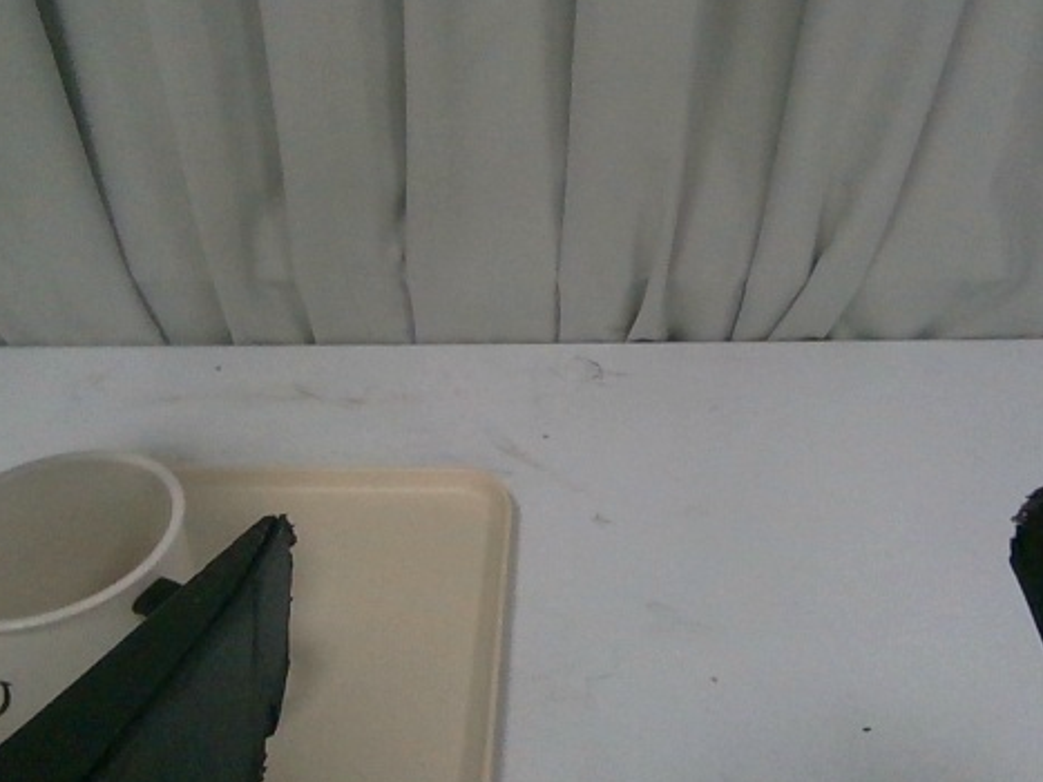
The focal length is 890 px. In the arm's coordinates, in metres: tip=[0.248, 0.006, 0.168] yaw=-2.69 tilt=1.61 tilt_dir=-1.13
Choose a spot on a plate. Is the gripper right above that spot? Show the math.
Plate: at (412, 624)
Going straight down, the gripper lands: below the image
Error right in the image ≈ -0.075 m
Error up in the image ≈ 0.226 m
Image right, in the arm's axes = (cos(yaw), sin(yaw)) = (cos(-2.69), sin(-2.69)) = (-0.900, -0.436)
Image up, in the arm's axes = (-sin(yaw), cos(yaw)) = (0.436, -0.900)
Move = error right * image right + error up * image up = -0.075 * (-0.900, -0.436) + 0.226 * (0.436, -0.900) = (0.166, -0.171) m
Target = tip + move = (0.248, 0.006) + (0.166, -0.171) = (0.414, -0.165) m
Distance to move = sqrt(0.166^2 + (-0.171)^2) = 0.238 m
Lined up (within 0.02 m)? 0.238 >= 0.02, so no
